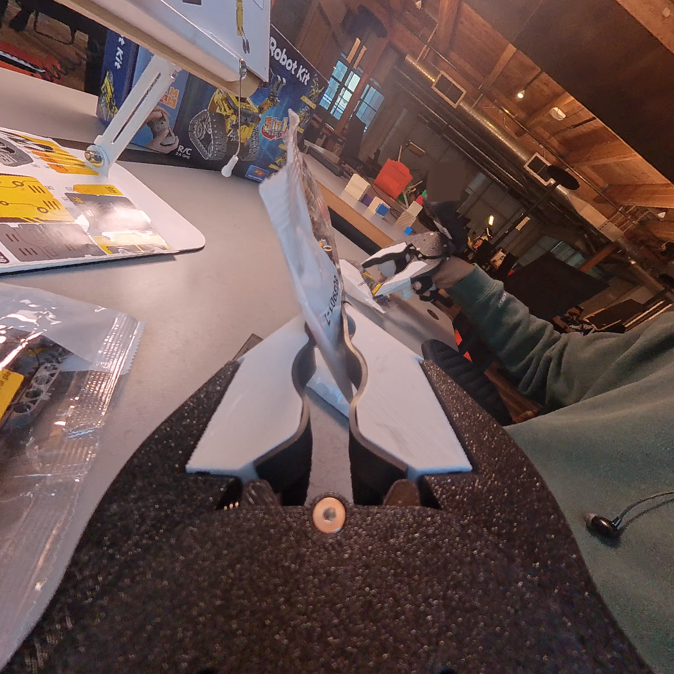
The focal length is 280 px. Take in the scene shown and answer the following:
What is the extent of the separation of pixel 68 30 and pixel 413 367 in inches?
101.42

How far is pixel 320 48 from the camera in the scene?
4166mm

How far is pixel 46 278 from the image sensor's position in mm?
190

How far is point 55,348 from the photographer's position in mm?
143

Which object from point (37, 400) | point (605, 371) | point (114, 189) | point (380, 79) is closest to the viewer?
point (37, 400)

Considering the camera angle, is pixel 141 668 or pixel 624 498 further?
pixel 624 498

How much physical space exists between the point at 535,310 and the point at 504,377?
2.293 m

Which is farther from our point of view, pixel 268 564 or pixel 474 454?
pixel 474 454

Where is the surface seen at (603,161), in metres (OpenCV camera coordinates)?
(4.139, -2.727, 4.390)

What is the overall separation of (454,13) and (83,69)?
16.506 feet

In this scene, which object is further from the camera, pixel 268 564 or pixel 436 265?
pixel 436 265

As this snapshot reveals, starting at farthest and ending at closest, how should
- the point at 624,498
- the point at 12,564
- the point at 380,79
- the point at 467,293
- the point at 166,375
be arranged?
the point at 380,79 > the point at 467,293 > the point at 624,498 > the point at 166,375 > the point at 12,564

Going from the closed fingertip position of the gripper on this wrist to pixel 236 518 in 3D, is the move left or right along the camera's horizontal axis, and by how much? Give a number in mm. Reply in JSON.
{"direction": "left", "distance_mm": 18}

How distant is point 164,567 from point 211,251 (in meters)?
0.333

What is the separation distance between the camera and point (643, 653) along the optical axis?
0.526 feet

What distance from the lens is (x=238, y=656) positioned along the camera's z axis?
0.038m

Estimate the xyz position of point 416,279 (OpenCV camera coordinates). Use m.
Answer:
(0.135, -0.097, 0.477)

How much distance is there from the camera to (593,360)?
0.400 m

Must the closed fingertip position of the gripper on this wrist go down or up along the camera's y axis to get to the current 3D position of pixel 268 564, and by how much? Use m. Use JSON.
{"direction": "down", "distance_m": 0.051}

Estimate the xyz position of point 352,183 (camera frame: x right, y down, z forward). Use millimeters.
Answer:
(44, -440, 812)

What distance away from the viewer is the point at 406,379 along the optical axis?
0.293 ft

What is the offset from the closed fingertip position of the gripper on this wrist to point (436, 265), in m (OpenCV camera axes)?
(0.164, -0.103, 0.313)

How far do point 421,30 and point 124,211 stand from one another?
22.172 feet

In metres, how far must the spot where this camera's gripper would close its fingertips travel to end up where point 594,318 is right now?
4.145

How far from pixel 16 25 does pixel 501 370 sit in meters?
4.274

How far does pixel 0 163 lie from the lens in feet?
0.721

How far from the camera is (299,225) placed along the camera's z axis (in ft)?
0.316
